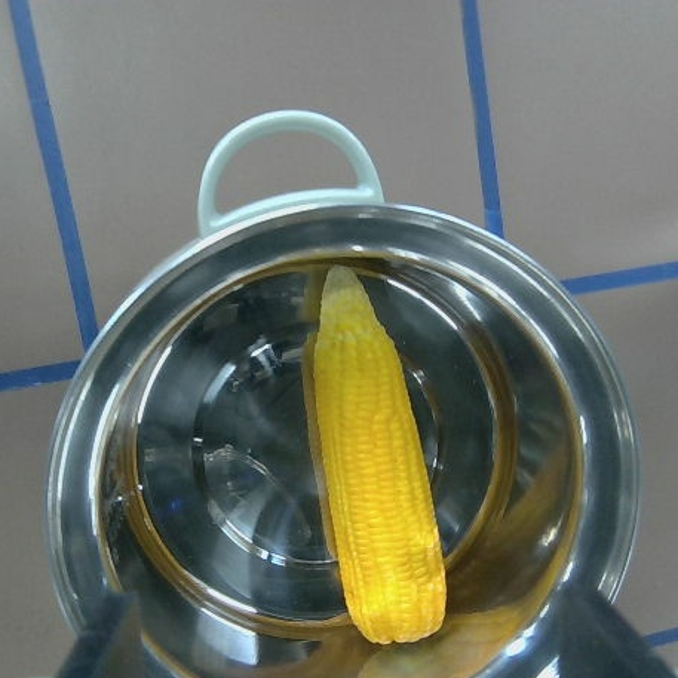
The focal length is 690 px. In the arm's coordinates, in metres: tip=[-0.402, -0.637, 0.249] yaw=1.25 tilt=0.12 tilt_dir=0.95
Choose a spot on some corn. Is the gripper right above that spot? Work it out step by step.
Corn: pixel (386, 542)
Spot straight below the gripper: (267, 412)
Error right in the picture ≈ 0.047 m
Error up in the picture ≈ -0.047 m
Picture right, in the arm's axes = (cos(yaw), sin(yaw)) = (cos(1.25), sin(1.25)) = (0.315, 0.949)
Picture up, in the arm's axes = (-sin(yaw), cos(yaw)) = (-0.949, 0.315)
Move = error right × picture right + error up × picture up = 0.047 × (0.315, 0.949) + (-0.047) × (-0.949, 0.315) = (0.059, 0.030) m
Target = tip + move = (-0.402, -0.637) + (0.059, 0.030) = (-0.343, -0.607) m
Length of the move = √(0.059² + 0.030²) = 0.066 m
Lined up (within 0.02 m)? 0.066 ≥ 0.02, so no
